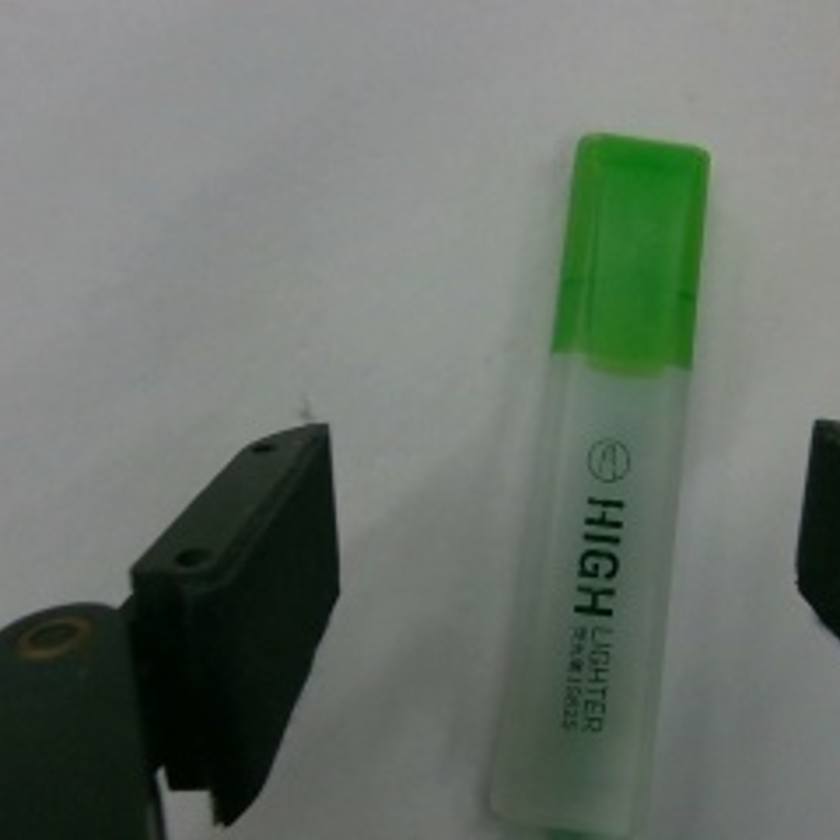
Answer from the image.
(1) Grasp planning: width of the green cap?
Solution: I'd put it at 0.9 in.
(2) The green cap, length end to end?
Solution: Maybe 1.6 in.
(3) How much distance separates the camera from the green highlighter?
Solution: Around 4.8 in.
